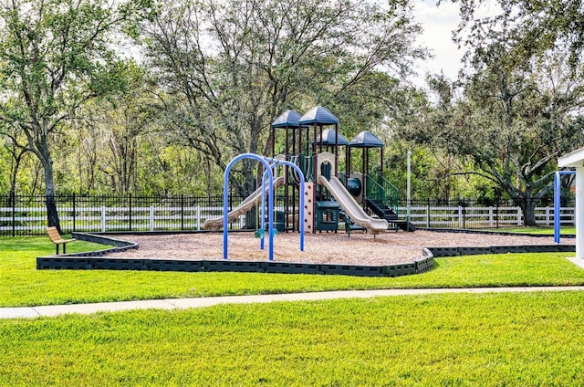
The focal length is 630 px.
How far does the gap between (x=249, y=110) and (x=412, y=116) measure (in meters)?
8.54

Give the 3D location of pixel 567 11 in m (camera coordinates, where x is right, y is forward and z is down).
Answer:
(4.71, 10.81, -3.12)

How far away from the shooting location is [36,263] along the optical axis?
43.8 feet

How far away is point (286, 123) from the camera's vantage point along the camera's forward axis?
24500mm

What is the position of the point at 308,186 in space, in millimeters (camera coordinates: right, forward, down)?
(616, 23047, -250)

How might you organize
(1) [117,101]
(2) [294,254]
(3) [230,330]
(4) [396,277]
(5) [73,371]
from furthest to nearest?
(1) [117,101], (2) [294,254], (4) [396,277], (3) [230,330], (5) [73,371]

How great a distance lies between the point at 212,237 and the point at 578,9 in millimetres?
13752

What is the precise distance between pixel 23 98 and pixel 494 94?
23235mm

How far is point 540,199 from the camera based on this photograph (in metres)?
35.8

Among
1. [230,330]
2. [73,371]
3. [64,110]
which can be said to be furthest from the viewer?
[64,110]

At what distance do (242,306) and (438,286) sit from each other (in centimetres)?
374

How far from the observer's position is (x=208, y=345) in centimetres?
607

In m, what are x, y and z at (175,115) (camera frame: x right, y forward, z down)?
(-5.29, 28.72, -3.55)

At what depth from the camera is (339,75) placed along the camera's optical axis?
2938cm

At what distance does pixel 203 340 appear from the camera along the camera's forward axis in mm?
6238

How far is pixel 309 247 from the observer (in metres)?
17.0

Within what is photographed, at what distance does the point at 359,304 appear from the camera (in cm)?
828

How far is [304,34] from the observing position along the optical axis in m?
29.1

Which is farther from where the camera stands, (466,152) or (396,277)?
(466,152)

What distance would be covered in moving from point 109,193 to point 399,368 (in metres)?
38.4

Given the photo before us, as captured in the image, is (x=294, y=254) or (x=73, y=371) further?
(x=294, y=254)

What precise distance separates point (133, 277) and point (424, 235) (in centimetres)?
1537

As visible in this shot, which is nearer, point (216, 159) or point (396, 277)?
point (396, 277)
